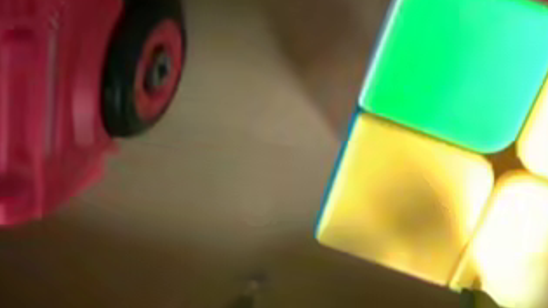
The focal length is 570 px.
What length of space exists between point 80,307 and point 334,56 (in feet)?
0.357

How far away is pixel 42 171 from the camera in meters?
0.111

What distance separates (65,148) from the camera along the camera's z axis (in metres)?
0.115

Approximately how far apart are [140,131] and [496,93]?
0.256 ft

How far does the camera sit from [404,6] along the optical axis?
0.277ft

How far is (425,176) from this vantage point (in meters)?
0.095

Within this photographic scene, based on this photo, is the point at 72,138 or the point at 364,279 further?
the point at 364,279

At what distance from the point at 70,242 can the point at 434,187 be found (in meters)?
0.117

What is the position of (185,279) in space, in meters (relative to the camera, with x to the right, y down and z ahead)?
(-0.025, 0.036, 0.168)

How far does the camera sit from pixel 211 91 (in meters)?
0.147

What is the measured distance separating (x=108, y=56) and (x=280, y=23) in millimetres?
42

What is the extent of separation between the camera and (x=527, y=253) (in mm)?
95

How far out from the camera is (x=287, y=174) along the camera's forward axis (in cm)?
15.0

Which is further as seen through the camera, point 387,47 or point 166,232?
point 166,232

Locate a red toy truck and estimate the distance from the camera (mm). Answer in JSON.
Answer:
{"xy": [20, 0], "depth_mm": 97}

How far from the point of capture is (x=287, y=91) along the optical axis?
0.142m

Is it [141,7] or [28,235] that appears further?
[28,235]

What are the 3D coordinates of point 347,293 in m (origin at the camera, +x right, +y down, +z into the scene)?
(0.021, 0.039, 0.158)
